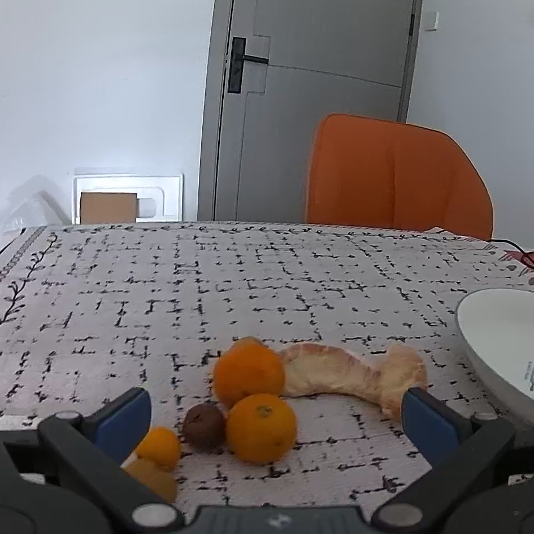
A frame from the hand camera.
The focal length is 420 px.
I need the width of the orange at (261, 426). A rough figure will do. 4 cm
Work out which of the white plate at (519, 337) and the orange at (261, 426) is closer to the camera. the orange
